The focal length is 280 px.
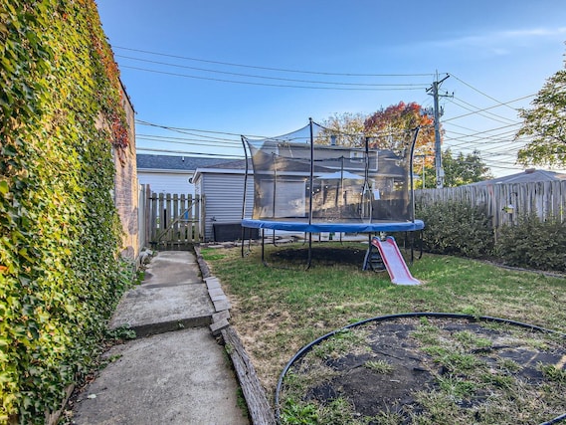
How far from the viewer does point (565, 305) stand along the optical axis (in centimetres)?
304

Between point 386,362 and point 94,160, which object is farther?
point 94,160

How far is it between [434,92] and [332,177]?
1257cm

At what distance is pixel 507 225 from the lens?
544 centimetres

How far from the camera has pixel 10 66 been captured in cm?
112

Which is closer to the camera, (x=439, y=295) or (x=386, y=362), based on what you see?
(x=386, y=362)

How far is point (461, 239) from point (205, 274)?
17.8 feet

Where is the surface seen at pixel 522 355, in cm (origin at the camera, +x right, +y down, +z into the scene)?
(182, 108, 205)

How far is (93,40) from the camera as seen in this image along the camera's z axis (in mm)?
2960

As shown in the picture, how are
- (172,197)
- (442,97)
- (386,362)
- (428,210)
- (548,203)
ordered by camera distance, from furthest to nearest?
(442,97)
(172,197)
(428,210)
(548,203)
(386,362)

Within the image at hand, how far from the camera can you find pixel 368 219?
19.8 ft

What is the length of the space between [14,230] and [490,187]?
24.5 feet

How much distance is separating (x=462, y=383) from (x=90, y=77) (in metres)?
3.80

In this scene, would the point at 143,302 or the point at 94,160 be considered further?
the point at 143,302

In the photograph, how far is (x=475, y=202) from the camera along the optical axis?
248 inches

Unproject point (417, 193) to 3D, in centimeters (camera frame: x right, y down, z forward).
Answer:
(394, -55, 807)

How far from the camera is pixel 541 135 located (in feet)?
45.8

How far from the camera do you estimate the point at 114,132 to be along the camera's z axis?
13.1 feet

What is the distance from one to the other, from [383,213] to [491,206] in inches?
93.1

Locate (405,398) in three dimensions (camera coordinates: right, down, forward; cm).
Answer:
(73, 110, 164)

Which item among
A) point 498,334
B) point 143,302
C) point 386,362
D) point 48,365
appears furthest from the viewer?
point 143,302

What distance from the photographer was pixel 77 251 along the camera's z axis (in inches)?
77.7

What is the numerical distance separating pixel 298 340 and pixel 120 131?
386cm
